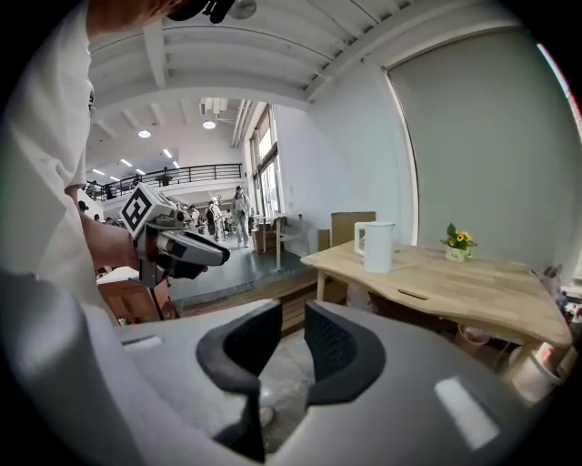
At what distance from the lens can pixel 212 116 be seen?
4554mm

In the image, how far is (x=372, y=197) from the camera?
49.44 inches

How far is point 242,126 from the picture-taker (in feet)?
16.164

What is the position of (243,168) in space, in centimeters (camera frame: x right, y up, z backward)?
(-244.6, 319.4, -633.7)

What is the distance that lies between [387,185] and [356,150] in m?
0.536

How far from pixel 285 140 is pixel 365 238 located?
2747 mm

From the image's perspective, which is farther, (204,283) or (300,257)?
(300,257)

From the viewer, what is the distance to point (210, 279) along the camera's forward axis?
1732 millimetres

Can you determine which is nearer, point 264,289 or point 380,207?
point 380,207

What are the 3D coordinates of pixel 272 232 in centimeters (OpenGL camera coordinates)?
(-41.1, -0.3, -285.3)

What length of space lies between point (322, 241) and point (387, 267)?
141.4 cm

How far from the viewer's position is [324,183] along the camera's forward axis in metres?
1.834

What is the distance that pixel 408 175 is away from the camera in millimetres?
889

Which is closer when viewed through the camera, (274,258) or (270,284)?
(270,284)

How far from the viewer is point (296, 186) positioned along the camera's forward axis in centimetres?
247.2

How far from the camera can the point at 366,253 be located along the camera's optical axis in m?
0.664

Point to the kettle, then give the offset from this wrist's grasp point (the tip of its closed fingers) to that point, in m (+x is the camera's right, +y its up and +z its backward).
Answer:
(376, 246), offset (0.411, -0.013, -0.493)

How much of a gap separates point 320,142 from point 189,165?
6.673 metres
